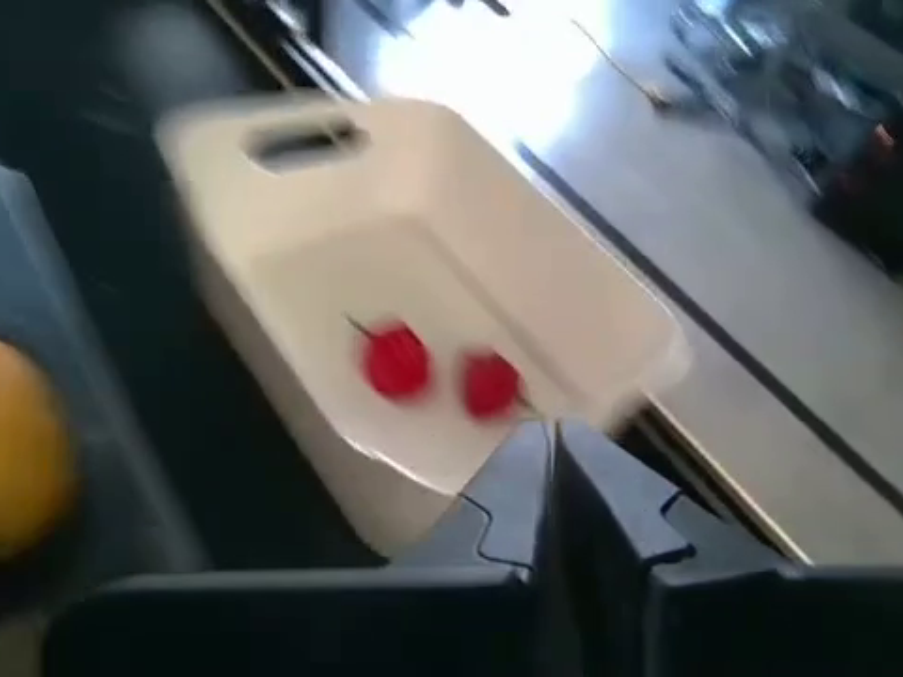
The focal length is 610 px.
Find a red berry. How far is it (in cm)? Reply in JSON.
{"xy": [493, 384], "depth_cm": 27.7}
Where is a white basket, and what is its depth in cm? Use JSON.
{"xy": [401, 228], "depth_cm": 35.1}
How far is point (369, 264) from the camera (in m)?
0.331
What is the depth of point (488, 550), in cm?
6.1
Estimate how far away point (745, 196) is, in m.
2.349
